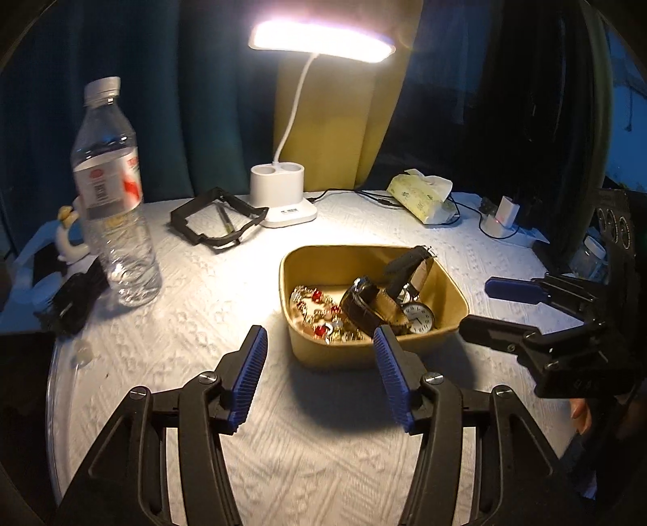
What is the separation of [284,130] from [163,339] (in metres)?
0.38

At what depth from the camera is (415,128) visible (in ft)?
1.63

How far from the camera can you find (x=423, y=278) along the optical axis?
24.7 centimetres

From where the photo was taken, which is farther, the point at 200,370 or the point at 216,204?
the point at 216,204

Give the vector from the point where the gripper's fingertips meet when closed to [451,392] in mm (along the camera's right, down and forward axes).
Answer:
(44, 8, -64)

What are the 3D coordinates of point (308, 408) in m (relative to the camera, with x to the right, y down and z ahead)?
(-0.009, 0.110, 0.168)

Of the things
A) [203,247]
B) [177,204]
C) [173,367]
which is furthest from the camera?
[177,204]

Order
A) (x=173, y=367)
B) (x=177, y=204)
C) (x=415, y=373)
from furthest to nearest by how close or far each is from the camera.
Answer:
(x=177, y=204), (x=173, y=367), (x=415, y=373)

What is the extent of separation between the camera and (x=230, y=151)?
38.4cm

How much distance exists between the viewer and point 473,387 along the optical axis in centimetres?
18.5

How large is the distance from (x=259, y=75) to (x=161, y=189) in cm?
27.1

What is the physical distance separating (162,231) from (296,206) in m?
0.22

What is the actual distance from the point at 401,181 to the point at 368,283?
1.017ft

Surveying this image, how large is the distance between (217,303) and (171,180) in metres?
0.29

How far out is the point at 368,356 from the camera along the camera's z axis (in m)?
0.18

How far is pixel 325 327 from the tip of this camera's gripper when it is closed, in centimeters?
8.4

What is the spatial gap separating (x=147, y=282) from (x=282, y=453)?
0.668 ft

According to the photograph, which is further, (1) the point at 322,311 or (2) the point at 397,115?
(2) the point at 397,115

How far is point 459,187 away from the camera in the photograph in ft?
2.12

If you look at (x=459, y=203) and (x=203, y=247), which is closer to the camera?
(x=203, y=247)

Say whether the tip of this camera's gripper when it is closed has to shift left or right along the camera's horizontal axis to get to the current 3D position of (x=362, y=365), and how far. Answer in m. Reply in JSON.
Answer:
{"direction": "right", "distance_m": 0.035}

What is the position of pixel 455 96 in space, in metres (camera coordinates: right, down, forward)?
(0.362, -0.448, 0.479)

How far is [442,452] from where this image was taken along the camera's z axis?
0.143ft

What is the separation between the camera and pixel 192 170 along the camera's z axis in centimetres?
38.9

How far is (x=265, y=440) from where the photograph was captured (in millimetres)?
142

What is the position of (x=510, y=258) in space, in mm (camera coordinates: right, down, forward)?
(369, -11, 379)

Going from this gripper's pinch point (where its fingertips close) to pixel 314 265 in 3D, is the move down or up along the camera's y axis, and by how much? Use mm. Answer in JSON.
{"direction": "up", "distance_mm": 34}
